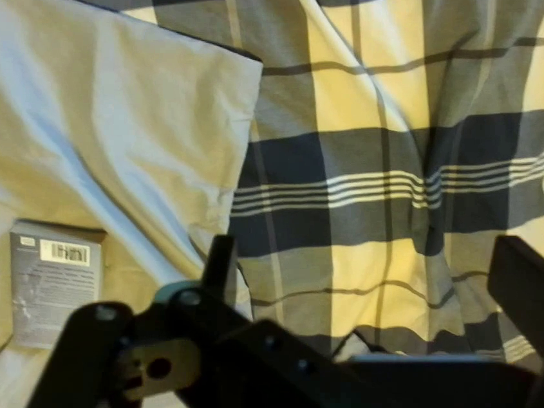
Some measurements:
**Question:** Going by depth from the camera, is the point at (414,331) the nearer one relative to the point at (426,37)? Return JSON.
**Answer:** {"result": false}

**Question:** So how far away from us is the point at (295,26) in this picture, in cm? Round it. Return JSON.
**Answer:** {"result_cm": 50}

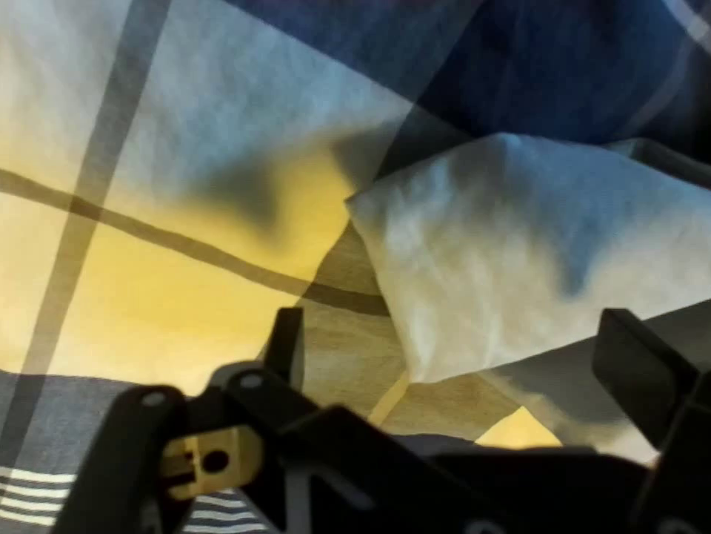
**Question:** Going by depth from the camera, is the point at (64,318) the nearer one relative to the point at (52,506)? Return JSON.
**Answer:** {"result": true}

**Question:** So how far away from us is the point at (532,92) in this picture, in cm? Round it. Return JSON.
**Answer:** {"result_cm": 18}

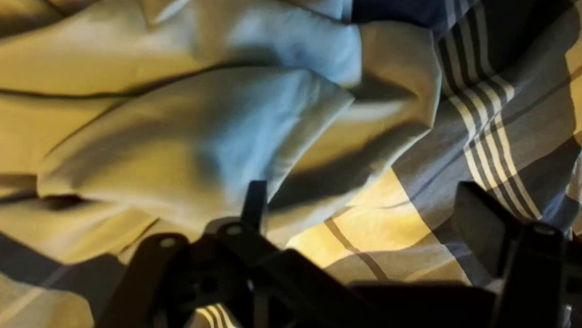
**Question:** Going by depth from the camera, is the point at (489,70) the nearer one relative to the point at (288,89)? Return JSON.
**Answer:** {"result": false}

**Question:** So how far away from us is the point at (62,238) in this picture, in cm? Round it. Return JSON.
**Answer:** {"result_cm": 22}

